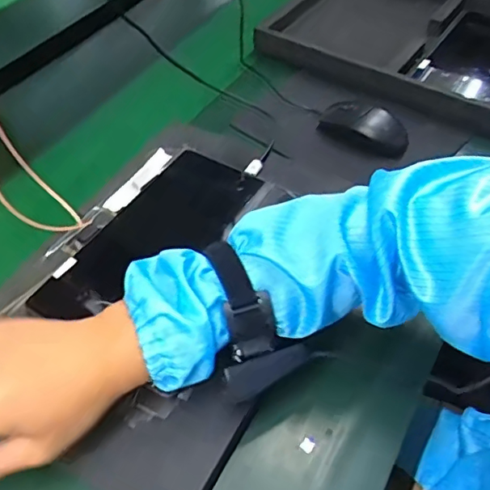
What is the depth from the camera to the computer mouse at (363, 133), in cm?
65.3
